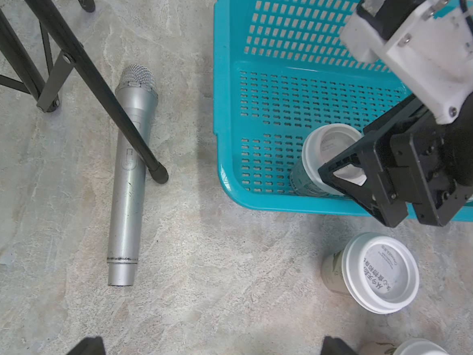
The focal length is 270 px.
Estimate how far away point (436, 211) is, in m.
0.178
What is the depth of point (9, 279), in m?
0.272
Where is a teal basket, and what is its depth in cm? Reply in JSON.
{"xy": [291, 82], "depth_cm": 38.7}
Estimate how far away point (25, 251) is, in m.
0.281
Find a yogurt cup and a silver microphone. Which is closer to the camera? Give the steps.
Yogurt cup: at (372, 271), depth ~ 26.3 cm
Silver microphone: at (137, 96), depth ~ 30.1 cm
Comparison: 26.3 < 30.1
Closer: yogurt cup
